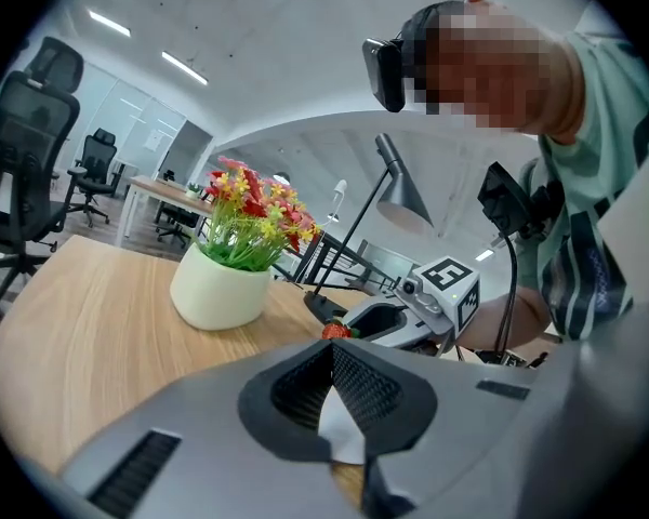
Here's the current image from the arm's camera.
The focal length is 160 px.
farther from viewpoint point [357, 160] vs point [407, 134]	Point [357, 160].
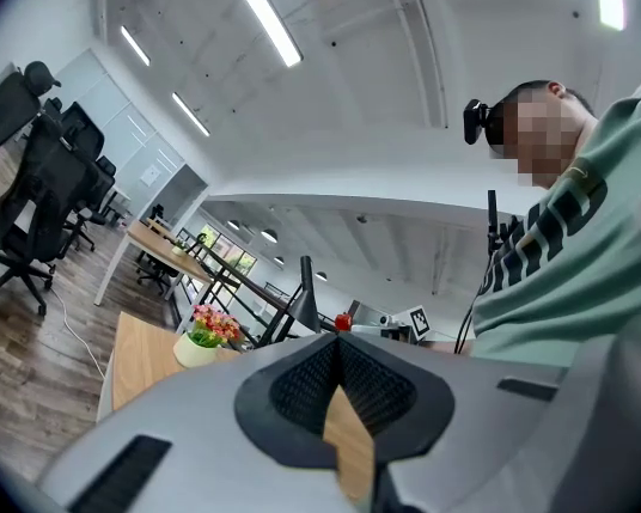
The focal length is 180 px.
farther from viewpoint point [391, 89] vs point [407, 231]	Point [407, 231].
